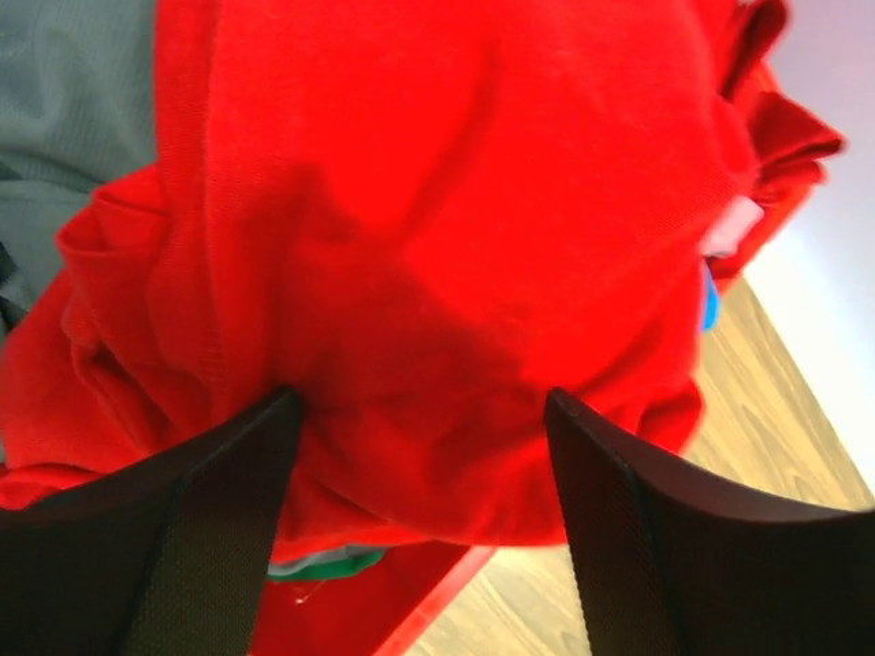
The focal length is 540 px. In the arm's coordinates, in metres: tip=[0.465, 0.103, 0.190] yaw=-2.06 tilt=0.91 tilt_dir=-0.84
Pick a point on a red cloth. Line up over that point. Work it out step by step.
Red cloth: pixel (424, 215)
Spot straight below the gripper: (418, 401)
Gap right in the image ≈ -0.007 m
Gap up in the image ≈ 0.047 m
Image right, in the arm's axes = (cos(yaw), sin(yaw)) = (cos(-2.06), sin(-2.06)) = (-0.470, -0.883)
Image up, in the arm's axes = (-sin(yaw), cos(yaw)) = (0.883, -0.470)
Move = gap right × image right + gap up × image up = -0.007 × (-0.470, -0.883) + 0.047 × (0.883, -0.470) = (0.045, -0.016) m
Goal = tip + move = (0.465, 0.103) + (0.045, -0.016) = (0.510, 0.087) m
Distance to move = √(0.045² + (-0.016)²) = 0.048 m
Already lined up (within 0.02 m)? 0.048 ≥ 0.02, so no
